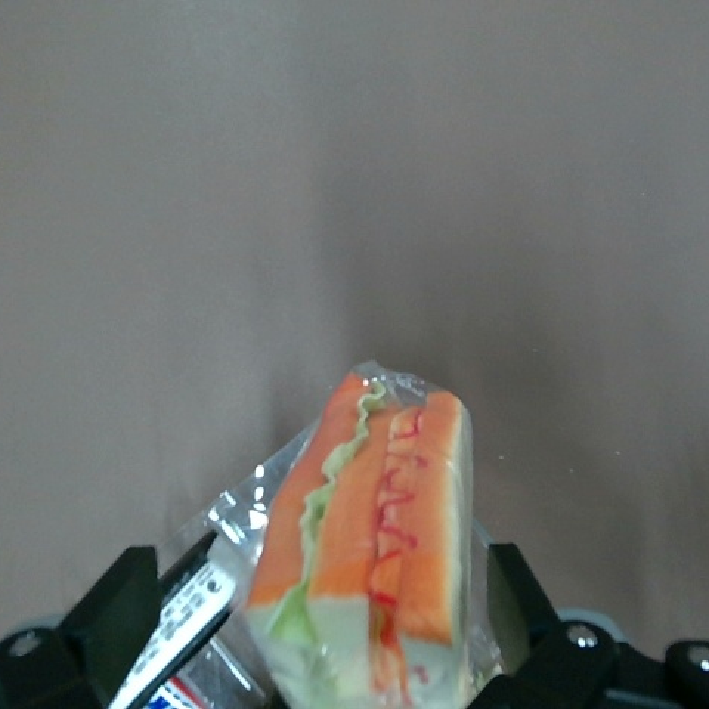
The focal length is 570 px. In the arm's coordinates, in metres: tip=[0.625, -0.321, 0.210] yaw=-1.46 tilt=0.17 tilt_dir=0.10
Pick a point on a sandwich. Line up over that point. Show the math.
Sandwich: at (359, 590)
Spot straight below the gripper: (328, 550)
Offset right in the picture ≈ 0.009 m
Offset up in the picture ≈ -0.001 m
Picture right, in the arm's axes = (cos(yaw), sin(yaw)) = (cos(-1.46), sin(-1.46)) = (0.111, -0.994)
Picture up, in the arm's axes = (-sin(yaw), cos(yaw)) = (0.994, 0.111)
Move = offset right × picture right + offset up × picture up = 0.009 × (0.111, -0.994) + (-0.001) × (0.994, 0.111) = (0.000, -0.009) m
Goal = tip + move = (0.625, -0.321) + (0.000, -0.009) = (0.625, -0.330) m
Length of the move = √(0.000² + (-0.009)²) = 0.009 m
Lined up before moving (within 0.02 m)? 0.009 < 0.02, so yes
